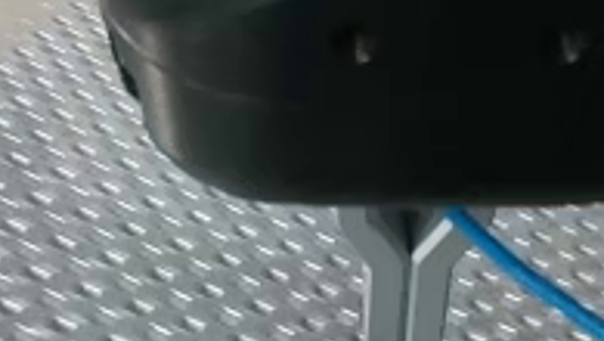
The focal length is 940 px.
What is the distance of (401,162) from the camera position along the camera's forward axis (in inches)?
3.55

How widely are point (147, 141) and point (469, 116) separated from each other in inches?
13.91

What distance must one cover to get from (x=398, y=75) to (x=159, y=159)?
34.3cm

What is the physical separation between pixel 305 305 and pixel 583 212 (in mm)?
161

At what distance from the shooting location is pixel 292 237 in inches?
15.30

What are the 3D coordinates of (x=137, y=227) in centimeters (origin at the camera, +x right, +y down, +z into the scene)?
(-6.6, 2.3, 37.8)

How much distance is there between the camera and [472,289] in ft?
1.246

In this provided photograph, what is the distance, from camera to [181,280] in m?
0.356

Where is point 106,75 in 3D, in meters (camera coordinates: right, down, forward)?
(-0.095, -0.045, 0.469)

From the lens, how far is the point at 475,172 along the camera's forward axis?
0.299ft

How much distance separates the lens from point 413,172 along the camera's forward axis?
3.58 inches

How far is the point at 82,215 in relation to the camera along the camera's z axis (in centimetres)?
38.0

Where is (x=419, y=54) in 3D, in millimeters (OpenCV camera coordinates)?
(10, -10, 82)

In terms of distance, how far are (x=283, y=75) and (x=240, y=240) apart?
0.301m

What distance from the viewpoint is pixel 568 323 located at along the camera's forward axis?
371mm

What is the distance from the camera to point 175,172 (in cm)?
41.3
